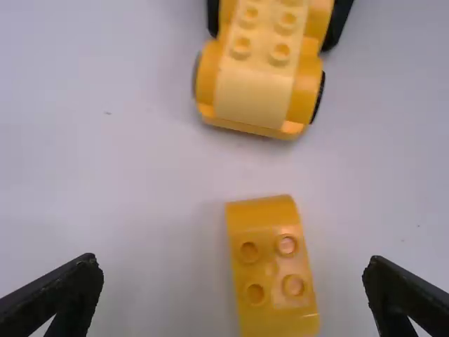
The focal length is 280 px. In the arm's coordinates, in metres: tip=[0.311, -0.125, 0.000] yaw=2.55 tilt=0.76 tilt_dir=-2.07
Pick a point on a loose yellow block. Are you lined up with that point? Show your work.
Loose yellow block: at (271, 266)
Going straight down, the gripper lands at: (235, 268)
Error right in the image: about 0.015 m
Error up in the image: about 0.001 m
Image right, in the arm's axes = (cos(yaw), sin(yaw)) = (cos(2.55), sin(2.55)) = (-0.830, 0.558)
Image up, in the arm's axes = (-sin(yaw), cos(yaw)) = (-0.558, -0.830)
Move = error right * image right + error up * image up = 0.015 * (-0.830, 0.558) + 0.001 * (-0.558, -0.830) = (-0.013, 0.008) m
New position = tip + move = (0.311, -0.125) + (-0.013, 0.008) = (0.298, -0.117) m
Length of the move = sqrt((-0.013)^2 + 0.008^2) = 0.015 m
Lined up (within 0.02 m)? 0.015 < 0.02, so yes
